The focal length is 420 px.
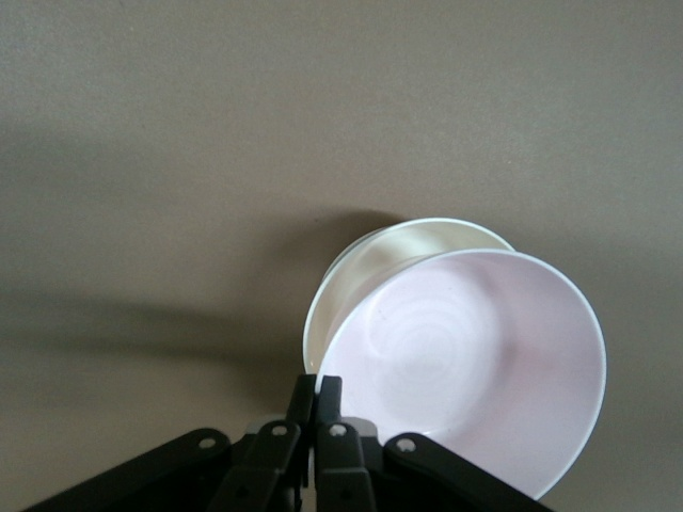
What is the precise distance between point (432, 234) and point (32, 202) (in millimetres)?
193

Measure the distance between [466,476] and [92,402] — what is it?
203 mm

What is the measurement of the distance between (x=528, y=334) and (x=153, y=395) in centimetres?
19.6

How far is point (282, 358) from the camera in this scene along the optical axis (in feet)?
0.755

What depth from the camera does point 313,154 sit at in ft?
0.682

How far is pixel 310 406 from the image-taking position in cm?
13.6

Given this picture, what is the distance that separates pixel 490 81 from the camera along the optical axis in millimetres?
215

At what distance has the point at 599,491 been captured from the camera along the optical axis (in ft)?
0.970

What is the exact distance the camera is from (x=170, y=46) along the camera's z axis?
0.606 ft

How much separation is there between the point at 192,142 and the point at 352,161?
0.257 feet

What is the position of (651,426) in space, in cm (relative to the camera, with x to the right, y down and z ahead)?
(21.7, 11.7, 29.0)

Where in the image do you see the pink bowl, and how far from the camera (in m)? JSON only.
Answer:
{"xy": [470, 364], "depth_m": 0.209}

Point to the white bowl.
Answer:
(368,272)

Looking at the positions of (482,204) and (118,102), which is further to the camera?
(482,204)

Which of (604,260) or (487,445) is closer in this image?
(487,445)

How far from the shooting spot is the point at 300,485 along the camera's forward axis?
12.2cm

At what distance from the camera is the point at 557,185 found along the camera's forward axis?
0.235m

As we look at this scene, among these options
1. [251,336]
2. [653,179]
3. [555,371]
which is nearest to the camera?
[555,371]

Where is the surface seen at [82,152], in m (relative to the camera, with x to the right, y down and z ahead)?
(-0.121, -0.050, 0.189)
